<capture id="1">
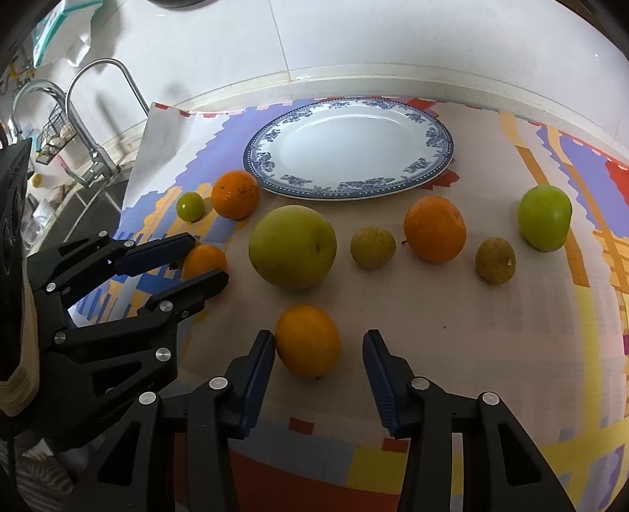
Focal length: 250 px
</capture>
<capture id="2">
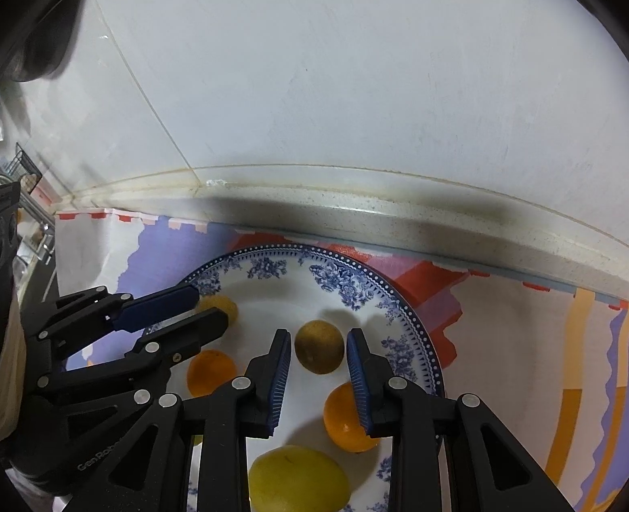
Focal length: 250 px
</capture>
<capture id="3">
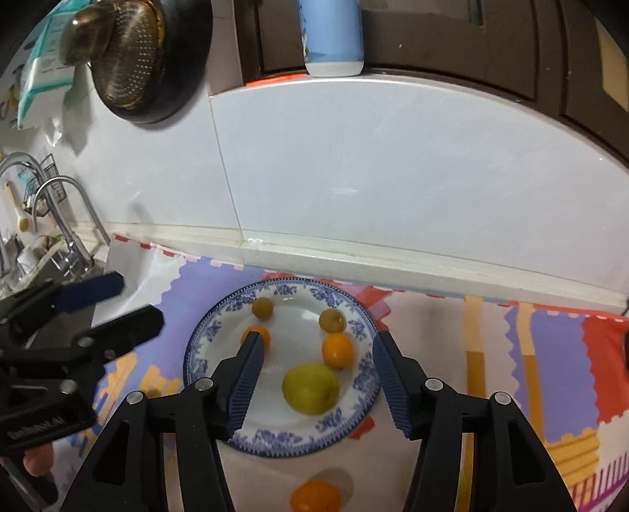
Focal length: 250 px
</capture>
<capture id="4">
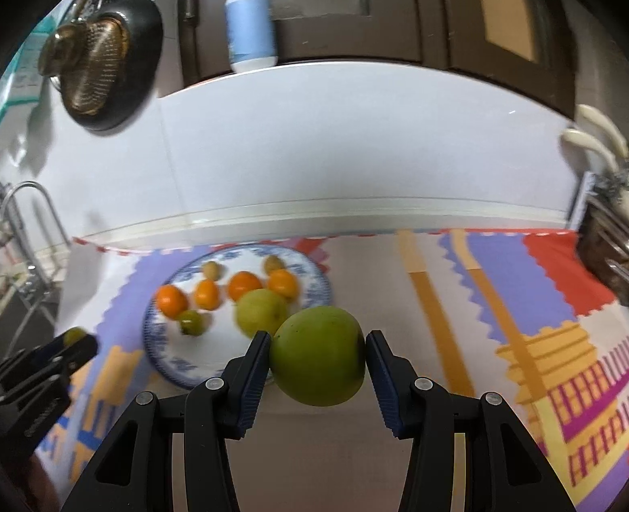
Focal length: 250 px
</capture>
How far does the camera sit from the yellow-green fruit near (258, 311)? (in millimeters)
Around 204 mm.
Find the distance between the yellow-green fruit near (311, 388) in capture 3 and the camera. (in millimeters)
Its depth is about 184 mm.
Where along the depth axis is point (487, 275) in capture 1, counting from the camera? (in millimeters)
It's 125 mm away.
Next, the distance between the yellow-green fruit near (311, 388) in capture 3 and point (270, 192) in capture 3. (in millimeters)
Estimated: 215 mm.
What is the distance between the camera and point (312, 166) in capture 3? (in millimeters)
It's roughly 248 mm from the lens.
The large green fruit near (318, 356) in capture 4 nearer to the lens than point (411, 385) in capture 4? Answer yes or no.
no
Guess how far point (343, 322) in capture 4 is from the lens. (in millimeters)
Its depth is about 104 mm.
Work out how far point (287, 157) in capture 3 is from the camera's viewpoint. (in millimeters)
It's roughly 249 mm from the lens.
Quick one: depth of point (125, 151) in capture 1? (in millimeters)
It's roughly 486 mm from the lens.
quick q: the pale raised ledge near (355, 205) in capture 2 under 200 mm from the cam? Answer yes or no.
yes
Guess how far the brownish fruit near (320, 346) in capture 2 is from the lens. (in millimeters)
Roughly 106 mm.
